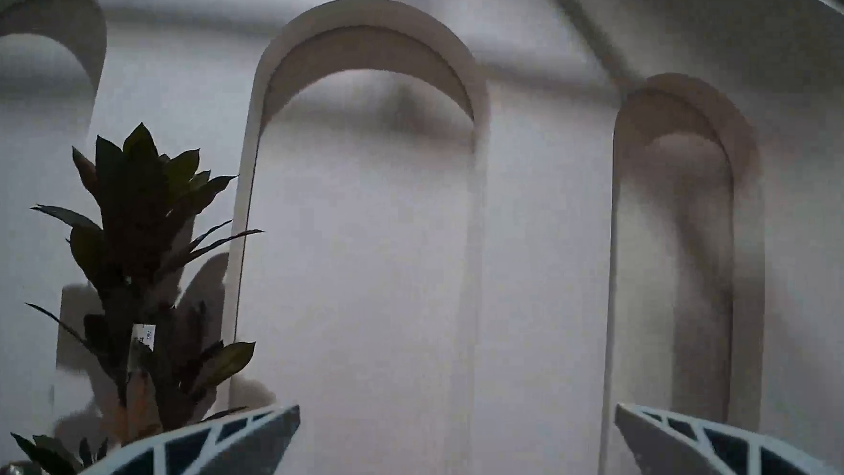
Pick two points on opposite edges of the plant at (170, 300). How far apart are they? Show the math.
True size ≈ 71.3 cm
Opposite edges: (72, 153), (224, 380)
Apparent size = sqrt((224 - 72)^2 + (380 - 153)^2) = 273 px
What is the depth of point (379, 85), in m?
1.721
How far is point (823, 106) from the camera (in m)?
2.132
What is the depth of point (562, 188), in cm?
168.0
